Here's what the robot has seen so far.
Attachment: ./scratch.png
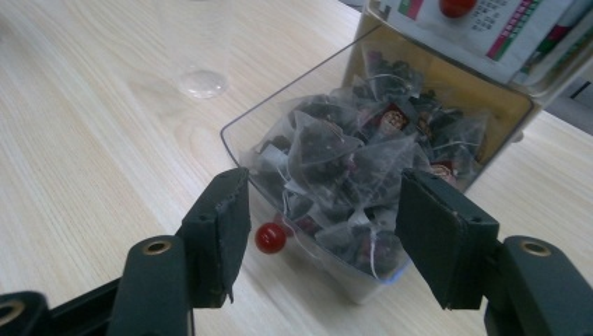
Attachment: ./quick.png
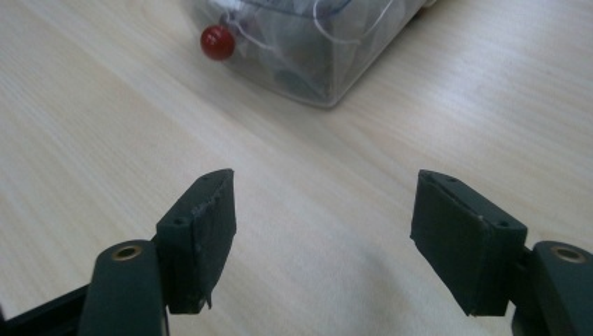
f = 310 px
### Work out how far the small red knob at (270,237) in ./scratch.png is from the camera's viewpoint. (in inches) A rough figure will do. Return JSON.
{"value_in": 6}

